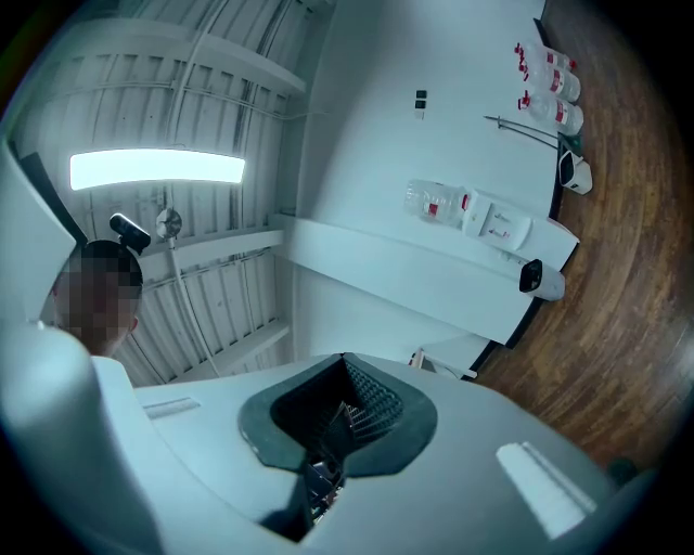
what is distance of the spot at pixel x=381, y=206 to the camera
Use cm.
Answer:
around 146.4 centimeters
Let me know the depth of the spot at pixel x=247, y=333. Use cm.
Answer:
around 230.7 centimeters
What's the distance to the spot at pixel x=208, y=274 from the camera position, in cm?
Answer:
around 156.5 centimeters
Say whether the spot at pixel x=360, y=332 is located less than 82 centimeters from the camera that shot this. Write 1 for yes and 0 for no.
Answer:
0
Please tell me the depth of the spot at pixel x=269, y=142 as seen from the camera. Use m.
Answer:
around 1.589 meters
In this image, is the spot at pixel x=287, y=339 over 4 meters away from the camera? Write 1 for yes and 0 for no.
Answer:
0
